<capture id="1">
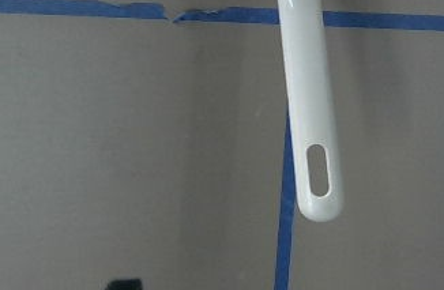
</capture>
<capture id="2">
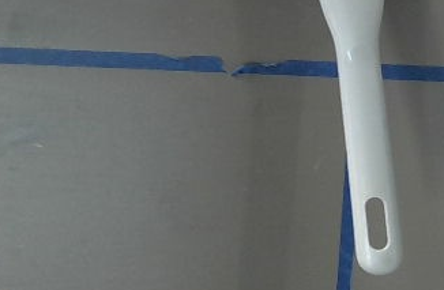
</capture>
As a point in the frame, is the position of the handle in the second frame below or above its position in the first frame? Below
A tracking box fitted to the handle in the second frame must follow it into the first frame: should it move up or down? Up
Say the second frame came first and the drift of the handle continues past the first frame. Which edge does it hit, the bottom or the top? The top
